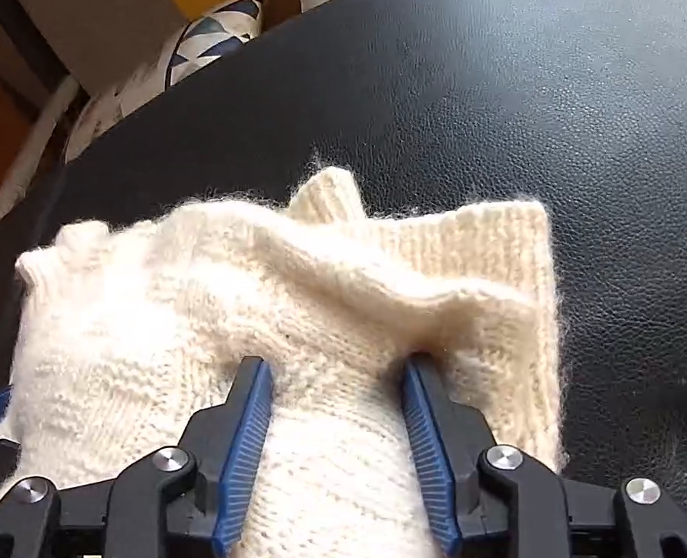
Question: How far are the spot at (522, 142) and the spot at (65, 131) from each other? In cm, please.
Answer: 107

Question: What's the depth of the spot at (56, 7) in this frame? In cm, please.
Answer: 80

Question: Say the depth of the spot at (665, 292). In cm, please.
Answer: 12

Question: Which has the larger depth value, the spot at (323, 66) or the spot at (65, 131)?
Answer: spot at (65, 131)

